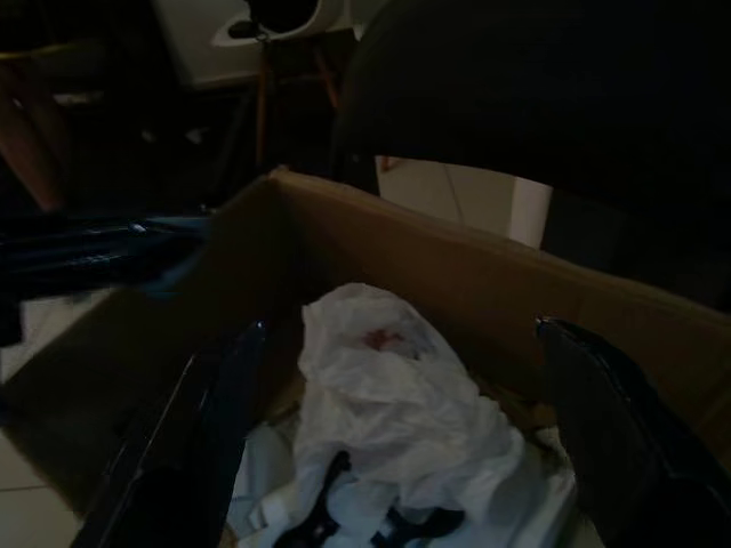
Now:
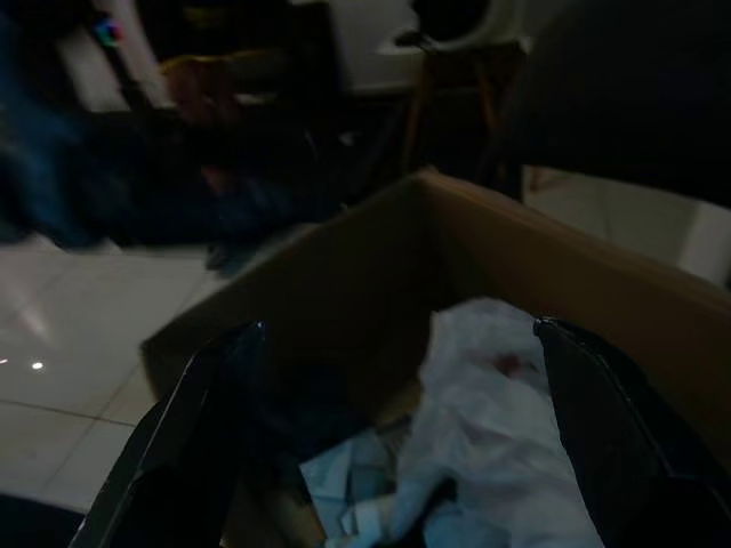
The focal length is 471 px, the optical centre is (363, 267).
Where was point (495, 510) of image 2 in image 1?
[383, 468]
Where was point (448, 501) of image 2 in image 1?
[343, 472]
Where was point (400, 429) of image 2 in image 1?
[291, 418]
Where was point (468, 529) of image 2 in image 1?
[364, 490]
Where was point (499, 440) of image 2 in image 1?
[378, 407]
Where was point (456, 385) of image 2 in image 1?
[334, 367]
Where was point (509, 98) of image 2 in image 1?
[345, 94]
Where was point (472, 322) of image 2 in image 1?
[340, 307]
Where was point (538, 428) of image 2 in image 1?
[408, 389]
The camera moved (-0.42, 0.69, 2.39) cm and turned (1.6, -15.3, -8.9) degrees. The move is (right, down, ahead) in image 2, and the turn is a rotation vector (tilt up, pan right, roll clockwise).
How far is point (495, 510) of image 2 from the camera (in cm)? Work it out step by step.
Same point in image 1: (383, 468)
Lens distortion: small
With the camera's turn undone = (383, 468) rotated by (-1.6, 15.3, 8.9) degrees = (479, 503)
Disparity in x = 479 - 495 = -16 px
Pixels from centre = 479 - 363 = 116 px
Depth = (focal length * move right - pixels from centre * move ahead) / disparity = (471 * (-0.42) - 116 * 2.39) / (-16) = (-197.82 - 277.24) / (-16) = -475.06 / (-16) = 29.7 cm
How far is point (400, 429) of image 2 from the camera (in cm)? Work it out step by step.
Same point in image 1: (291, 418)
Lens distortion: small
With the camera's turn undone = (291, 418) rotated by (-1.6, 15.3, 8.9) degrees = (393, 428)
Disparity in x = 393 - 400 = -7 px, too small to triangulate
Estimated depth ≈ 43.1 cm
